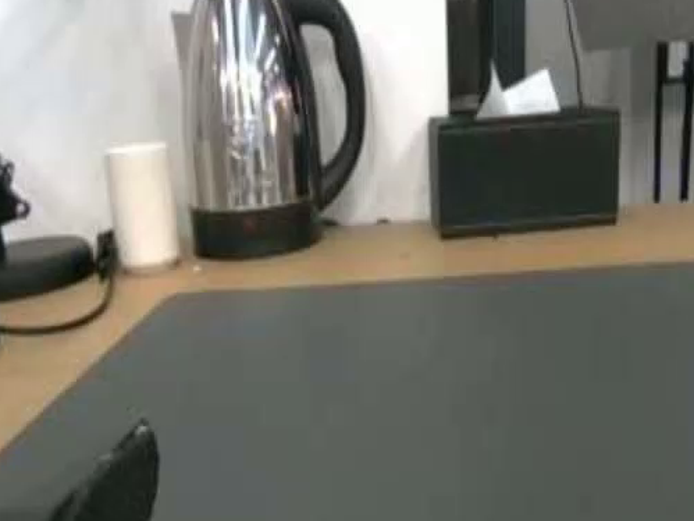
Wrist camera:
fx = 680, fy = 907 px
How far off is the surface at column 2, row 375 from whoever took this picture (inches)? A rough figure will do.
Approximately 19 inches.
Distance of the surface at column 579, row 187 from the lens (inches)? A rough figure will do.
Approximately 29 inches.
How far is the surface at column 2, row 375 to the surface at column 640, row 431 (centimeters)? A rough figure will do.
Around 41 centimeters, point to point.
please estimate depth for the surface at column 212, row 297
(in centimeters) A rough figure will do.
I'd estimate 60 centimeters.
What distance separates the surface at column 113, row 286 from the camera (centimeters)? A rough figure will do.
I'd estimate 68 centimeters.
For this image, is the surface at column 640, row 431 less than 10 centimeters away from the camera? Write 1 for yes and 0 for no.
0
